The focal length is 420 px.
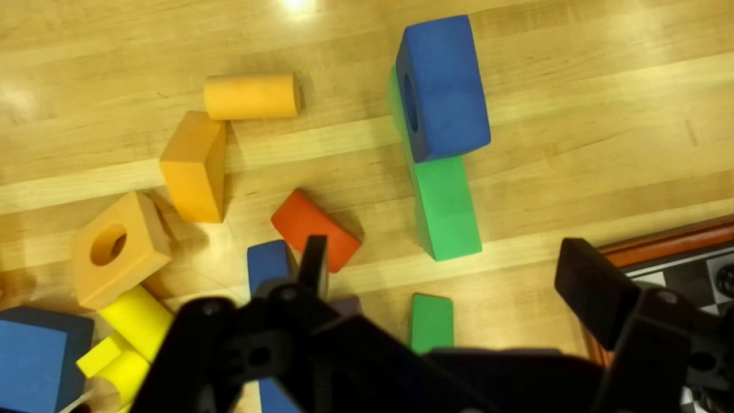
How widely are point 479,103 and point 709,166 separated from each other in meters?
0.297

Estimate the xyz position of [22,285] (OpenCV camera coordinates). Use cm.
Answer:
(-32.4, 7.5, 39.5)

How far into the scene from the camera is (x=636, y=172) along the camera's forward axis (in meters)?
0.390

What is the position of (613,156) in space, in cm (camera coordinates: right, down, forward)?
(22.7, -4.6, 38.9)

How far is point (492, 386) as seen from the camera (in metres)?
0.085

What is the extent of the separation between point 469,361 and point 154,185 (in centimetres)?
37.4

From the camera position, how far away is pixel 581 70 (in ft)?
1.269

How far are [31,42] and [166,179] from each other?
0.636 feet

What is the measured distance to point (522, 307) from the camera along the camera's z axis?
39.2cm

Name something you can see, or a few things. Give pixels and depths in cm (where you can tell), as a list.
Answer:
- green arch [447,206]: 31.3 cm
- red half-round block [316,229]
- blue block [450,91]: 23.6 cm
- green triangular block [430,323]: 36.7 cm

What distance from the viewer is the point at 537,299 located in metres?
0.392

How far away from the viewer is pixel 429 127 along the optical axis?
0.238 meters

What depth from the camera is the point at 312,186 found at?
38.9 centimetres

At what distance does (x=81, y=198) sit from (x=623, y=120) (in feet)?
1.663

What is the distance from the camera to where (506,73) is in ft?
1.268
